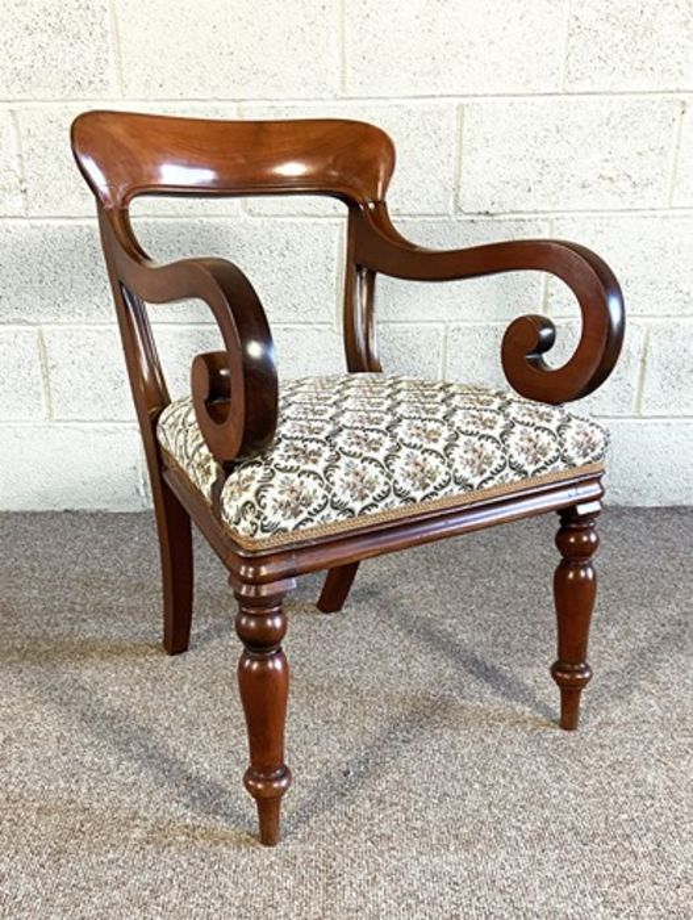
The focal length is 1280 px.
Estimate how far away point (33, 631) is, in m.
2.202
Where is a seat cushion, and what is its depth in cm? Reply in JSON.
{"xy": [379, 452], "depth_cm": 160.8}
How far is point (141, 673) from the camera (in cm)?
206.2
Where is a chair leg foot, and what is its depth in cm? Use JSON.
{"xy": [264, 699], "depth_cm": 159.4}
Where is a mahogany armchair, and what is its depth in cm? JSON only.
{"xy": [346, 422], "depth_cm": 166.6}
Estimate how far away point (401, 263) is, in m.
2.013
